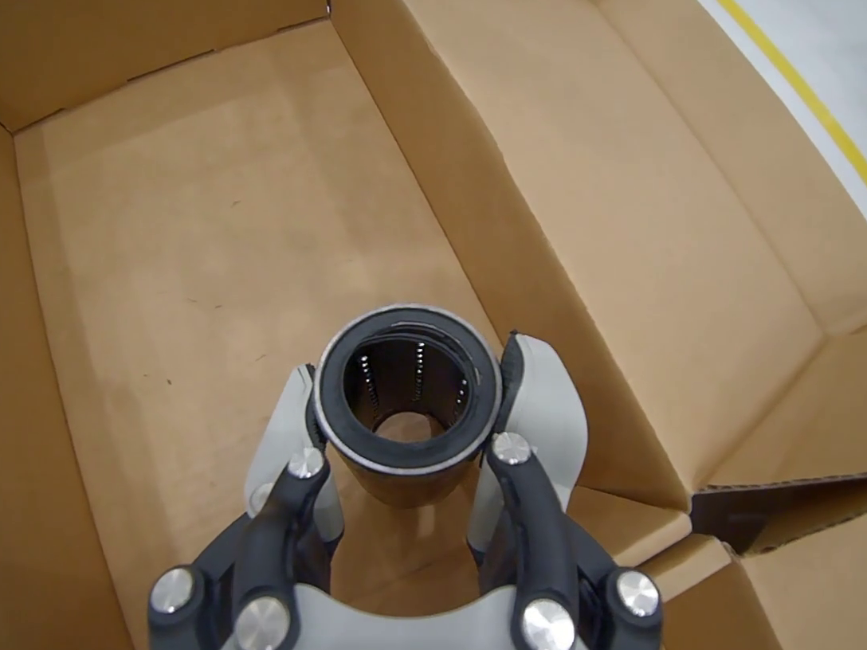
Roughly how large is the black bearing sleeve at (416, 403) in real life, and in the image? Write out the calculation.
Actual span ≈ 5.4 cm
Endpoints: (352, 321), (465, 467)
Apparent span = √((465 - 352)² + (467 - 321)²) = 185 px
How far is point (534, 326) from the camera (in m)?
0.154
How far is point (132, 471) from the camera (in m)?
0.166
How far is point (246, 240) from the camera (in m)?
0.193
